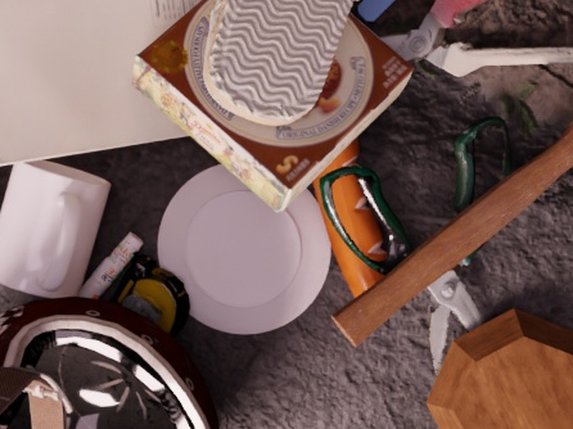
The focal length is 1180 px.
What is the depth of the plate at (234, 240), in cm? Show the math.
Edge pixels: (156, 253), (332, 253)
Real size: about 13.5 cm
Size in pixels = 332 - 156 = 176 px
Depth = focal length * real size / size in pixels = 1180 * 13.5 / 176 = 90.5 cm
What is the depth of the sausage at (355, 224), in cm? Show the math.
Edge pixels: (333, 160), (367, 290)
Real size: about 10.1 cm
Size in pixels = sqrt((367 - 333)^2 + (290 - 160)^2) = 134 px
Depth = focal length * real size / size in pixels = 1180 * 10.1 / 134 = 88.9 cm
